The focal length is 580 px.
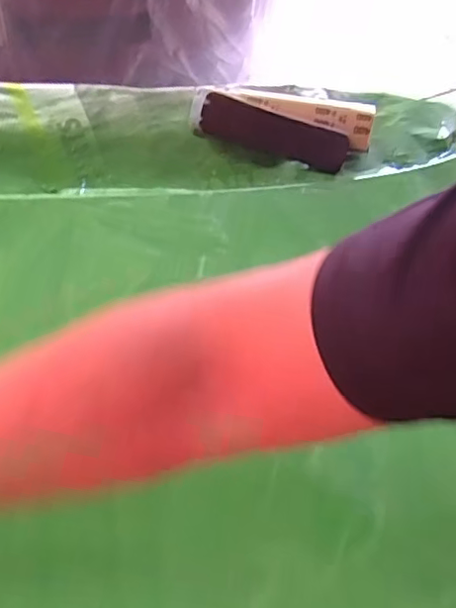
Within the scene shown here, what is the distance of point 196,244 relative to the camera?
493mm

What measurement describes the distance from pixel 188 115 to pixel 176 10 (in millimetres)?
829

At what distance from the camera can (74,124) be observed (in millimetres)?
596

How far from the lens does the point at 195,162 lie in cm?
60.6

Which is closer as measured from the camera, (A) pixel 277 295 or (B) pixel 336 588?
(A) pixel 277 295

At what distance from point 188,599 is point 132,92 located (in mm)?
495

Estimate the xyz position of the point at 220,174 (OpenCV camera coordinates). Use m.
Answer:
(-0.008, -0.136, 0.605)

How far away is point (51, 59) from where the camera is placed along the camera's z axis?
52.39 inches

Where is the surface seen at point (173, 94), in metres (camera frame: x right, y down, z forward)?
(-0.059, -0.229, 0.626)

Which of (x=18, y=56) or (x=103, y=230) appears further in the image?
(x=18, y=56)

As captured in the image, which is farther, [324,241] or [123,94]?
[123,94]

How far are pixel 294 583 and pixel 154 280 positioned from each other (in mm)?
244

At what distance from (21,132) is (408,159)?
409 millimetres

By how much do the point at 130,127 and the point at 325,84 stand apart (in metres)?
1.377

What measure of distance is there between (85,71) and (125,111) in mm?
875

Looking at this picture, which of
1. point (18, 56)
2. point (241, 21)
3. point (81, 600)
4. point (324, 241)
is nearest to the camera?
point (81, 600)

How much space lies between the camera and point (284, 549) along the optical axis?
1.206 feet

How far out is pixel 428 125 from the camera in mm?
667

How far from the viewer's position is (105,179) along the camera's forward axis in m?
0.591

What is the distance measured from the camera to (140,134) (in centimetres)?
60.6

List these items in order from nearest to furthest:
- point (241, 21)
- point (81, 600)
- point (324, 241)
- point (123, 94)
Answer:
point (81, 600)
point (324, 241)
point (123, 94)
point (241, 21)

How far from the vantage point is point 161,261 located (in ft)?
1.588

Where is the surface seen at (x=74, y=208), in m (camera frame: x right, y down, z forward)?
(-0.131, -0.082, 0.494)
